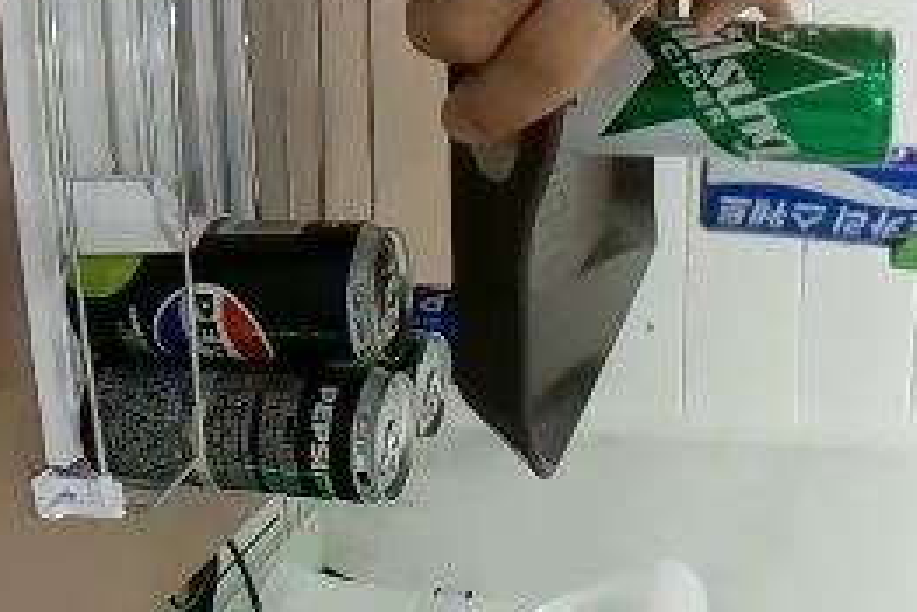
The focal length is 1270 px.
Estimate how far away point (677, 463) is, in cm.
200.6
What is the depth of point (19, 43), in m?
0.451
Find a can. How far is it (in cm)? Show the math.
Position in the image: (281, 288)
Opposite edges: (82, 293), (407, 293)
Apparent size = 407 - 82 = 325 px
Physical size: about 13.2 cm
Depth = focal length * physical size / apparent size = 1270 * 13.2 / 325 = 51.6 cm
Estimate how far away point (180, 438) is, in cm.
50.3
